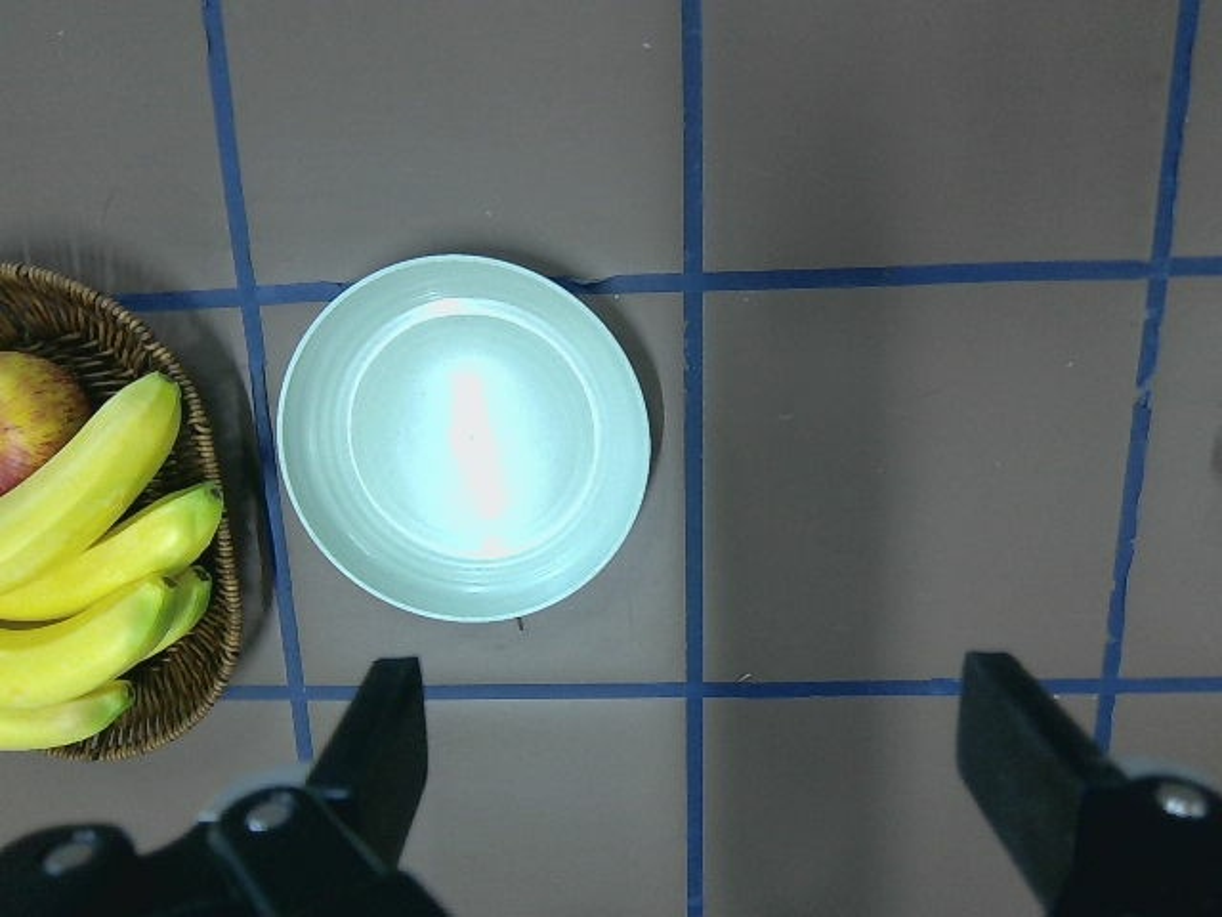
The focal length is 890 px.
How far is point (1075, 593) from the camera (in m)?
0.501
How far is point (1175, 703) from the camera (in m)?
0.517
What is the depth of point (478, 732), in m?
0.536
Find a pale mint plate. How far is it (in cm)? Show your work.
Position in the image: (464, 425)
Opposite edges: (277, 439), (648, 439)
Span in the image = 648 - 277 = 371 px
True span ≈ 19.4 cm
Depth = focal length · true span / span in the image = 890 · 19.4 / 371 = 46.5 cm
